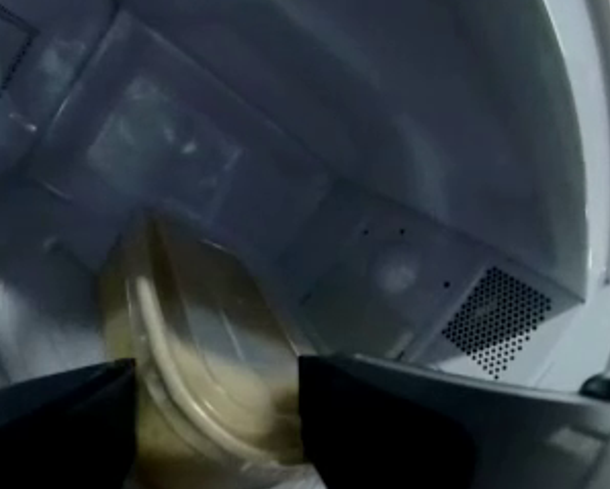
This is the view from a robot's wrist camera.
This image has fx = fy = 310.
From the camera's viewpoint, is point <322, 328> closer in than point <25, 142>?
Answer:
No
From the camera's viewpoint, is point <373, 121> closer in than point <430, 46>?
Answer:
No
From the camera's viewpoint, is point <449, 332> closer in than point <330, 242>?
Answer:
Yes
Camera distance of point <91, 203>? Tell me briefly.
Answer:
Around 23.1 centimetres.
